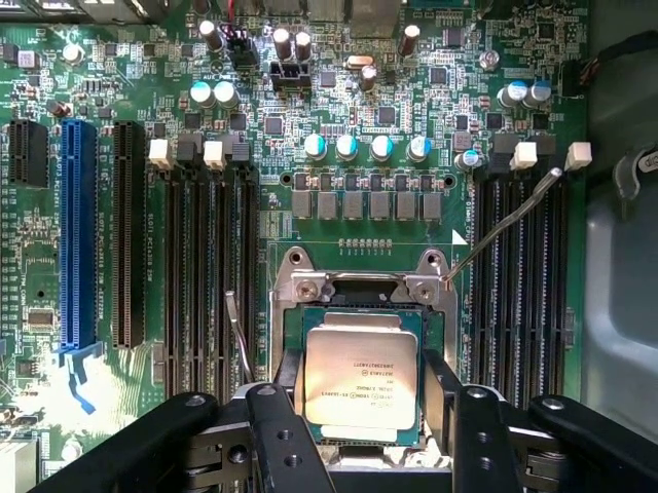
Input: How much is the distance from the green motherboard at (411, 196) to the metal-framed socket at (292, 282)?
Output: 5.9 cm.
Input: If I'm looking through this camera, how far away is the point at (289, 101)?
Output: 16.5 cm.
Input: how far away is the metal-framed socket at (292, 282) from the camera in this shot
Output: 16.5 cm.
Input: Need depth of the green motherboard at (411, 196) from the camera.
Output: 16.0 cm.
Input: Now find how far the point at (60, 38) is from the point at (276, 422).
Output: 17.8 cm.
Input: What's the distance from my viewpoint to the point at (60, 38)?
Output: 16.5 cm.
